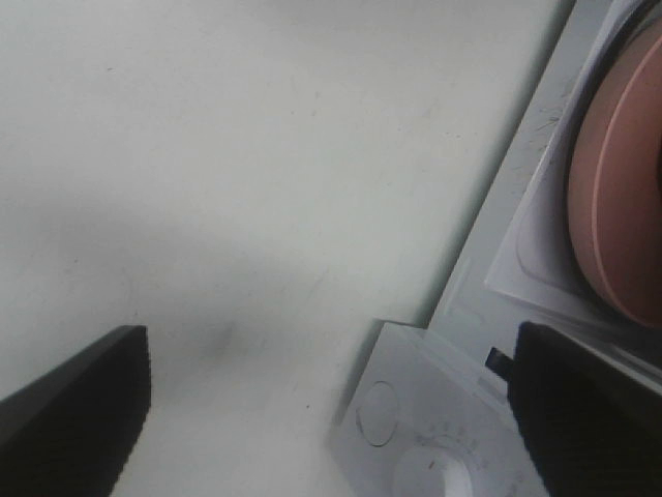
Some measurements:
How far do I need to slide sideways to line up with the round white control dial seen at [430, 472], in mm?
49 mm right, roughly.
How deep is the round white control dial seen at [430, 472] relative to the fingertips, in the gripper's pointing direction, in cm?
Approximately 8.8 cm.
